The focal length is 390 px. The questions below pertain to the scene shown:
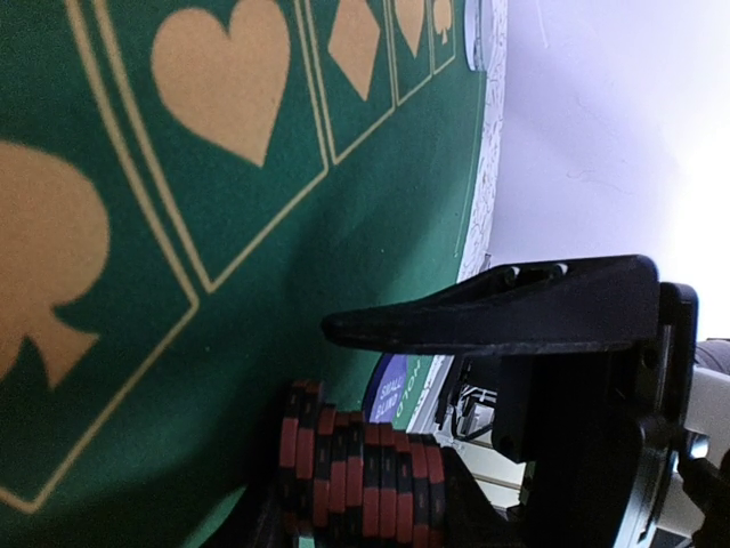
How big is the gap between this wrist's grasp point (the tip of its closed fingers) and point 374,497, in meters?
0.028

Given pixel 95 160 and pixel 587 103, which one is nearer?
pixel 95 160

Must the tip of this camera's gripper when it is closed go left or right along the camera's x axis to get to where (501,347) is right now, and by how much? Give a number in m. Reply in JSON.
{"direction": "right", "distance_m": 0.029}

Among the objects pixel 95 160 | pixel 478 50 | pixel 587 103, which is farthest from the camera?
pixel 587 103

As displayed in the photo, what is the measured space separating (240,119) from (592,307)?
0.080 meters

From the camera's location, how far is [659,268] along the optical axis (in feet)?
1.683

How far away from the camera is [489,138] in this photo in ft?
1.231

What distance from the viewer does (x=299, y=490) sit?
0.067 metres

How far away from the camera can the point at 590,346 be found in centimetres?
7.5

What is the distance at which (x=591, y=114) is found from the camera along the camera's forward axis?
45.3cm

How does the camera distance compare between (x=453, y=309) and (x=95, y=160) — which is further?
(x=453, y=309)

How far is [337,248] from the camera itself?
10.2 centimetres

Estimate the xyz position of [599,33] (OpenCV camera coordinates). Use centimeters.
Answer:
(32.1, -31.7, 39.2)

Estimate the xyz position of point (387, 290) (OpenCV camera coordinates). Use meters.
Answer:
(0.010, 0.008, 0.148)

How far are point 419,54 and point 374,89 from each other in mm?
43

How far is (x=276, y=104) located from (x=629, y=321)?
0.290 feet

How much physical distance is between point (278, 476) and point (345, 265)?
5.9 centimetres

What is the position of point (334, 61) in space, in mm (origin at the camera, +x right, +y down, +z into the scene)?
(-6, -47, 80)

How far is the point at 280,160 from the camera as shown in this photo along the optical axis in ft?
0.235

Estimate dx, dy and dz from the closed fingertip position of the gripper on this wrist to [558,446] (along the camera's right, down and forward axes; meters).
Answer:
(0.064, 0.006, 0.013)

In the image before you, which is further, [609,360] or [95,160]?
[609,360]

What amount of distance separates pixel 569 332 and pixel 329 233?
61mm

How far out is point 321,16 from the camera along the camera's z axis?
0.234 feet

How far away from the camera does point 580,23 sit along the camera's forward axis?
0.397 m

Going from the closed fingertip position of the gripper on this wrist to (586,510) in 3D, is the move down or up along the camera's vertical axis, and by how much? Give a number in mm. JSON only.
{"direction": "down", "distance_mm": 19}

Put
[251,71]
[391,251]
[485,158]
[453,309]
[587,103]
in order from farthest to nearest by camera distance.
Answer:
[587,103] > [485,158] > [391,251] > [453,309] > [251,71]

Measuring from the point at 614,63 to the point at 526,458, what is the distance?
533 millimetres
